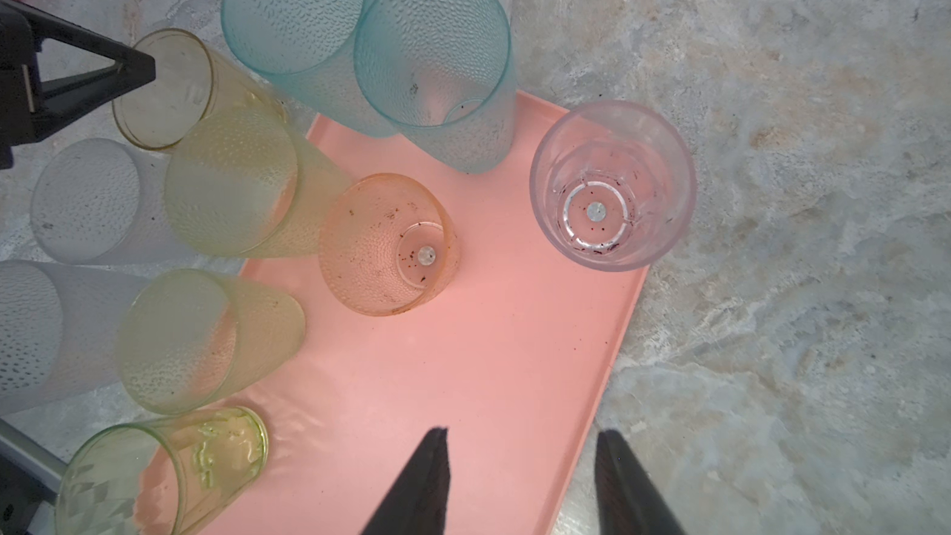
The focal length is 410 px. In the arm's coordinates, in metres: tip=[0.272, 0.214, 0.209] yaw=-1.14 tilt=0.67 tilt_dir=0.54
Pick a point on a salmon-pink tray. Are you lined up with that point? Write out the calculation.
Salmon-pink tray: at (494, 363)
Where the gripper would land if lowered vertically: (542, 356)
Gap right in the image ≈ -0.033 m
Gap up in the image ≈ -0.003 m
Image right, in the arm's axes = (cos(yaw), sin(yaw)) = (cos(-1.14), sin(-1.14)) = (0.418, -0.909)
Image up, in the arm's axes = (-sin(yaw), cos(yaw)) = (0.909, 0.418)
Move = gap right × image right + gap up × image up = -0.033 × (0.418, -0.909) + (-0.003) × (0.909, 0.418) = (-0.017, 0.029) m
Target = tip + move = (0.272, 0.214) + (-0.017, 0.029) = (0.255, 0.243) m
Distance to move = √((-0.017)² + 0.029²) = 0.034 m
Lined up (within 0.02 m)? 0.034 ≥ 0.02, so no
